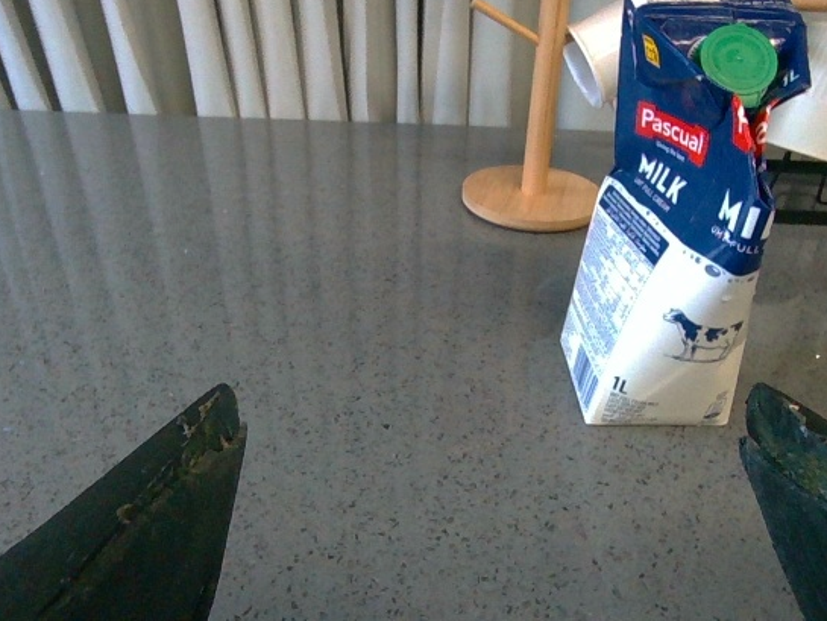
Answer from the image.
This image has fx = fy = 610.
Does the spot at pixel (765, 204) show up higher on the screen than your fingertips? Yep
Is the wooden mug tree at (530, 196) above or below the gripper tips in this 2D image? Above
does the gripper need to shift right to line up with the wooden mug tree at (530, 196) Yep
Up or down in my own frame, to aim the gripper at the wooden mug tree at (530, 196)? Down
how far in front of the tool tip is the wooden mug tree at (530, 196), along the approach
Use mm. ~400mm
